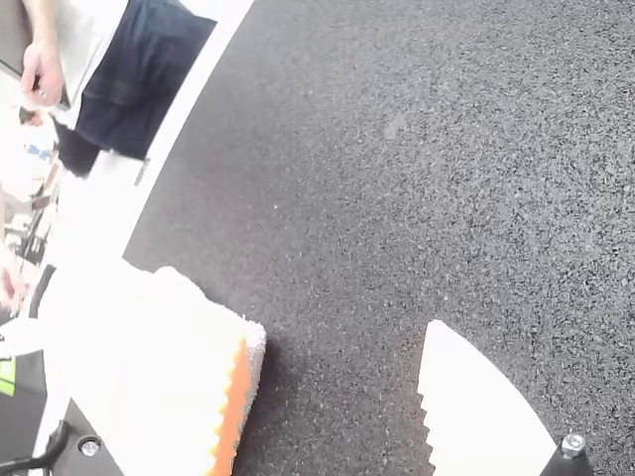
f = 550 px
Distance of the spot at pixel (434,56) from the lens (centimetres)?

Looks like 26.8 cm.

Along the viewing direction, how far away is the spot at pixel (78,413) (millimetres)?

Estimated at 547 mm.

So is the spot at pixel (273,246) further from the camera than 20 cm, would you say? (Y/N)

Y

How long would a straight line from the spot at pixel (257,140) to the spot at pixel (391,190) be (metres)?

They're about 0.182 m apart.

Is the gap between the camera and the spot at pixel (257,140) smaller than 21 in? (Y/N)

Y

